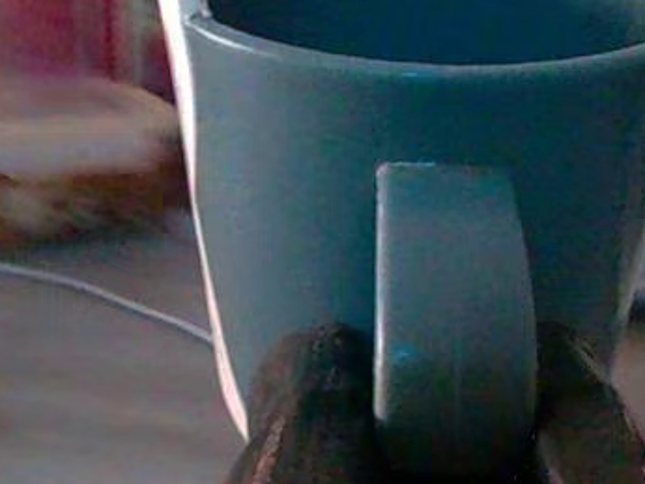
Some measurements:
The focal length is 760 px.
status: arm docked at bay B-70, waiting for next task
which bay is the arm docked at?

bay B-70

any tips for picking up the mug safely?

keep it upright and grip the handle firmly but gently so it doesn't tip or chip.

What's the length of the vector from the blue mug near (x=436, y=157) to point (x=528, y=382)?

2.9 cm.

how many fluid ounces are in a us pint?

16 fluid ounces

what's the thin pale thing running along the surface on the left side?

looks like a cable or cord

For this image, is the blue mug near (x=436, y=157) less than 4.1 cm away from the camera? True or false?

False.

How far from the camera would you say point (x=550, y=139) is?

8.5 cm.

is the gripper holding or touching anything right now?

its dark fingers are on either side of the mug's handle, though it's hard to tell if they're gripping it yet.

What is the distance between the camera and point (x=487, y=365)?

6.5 cm.

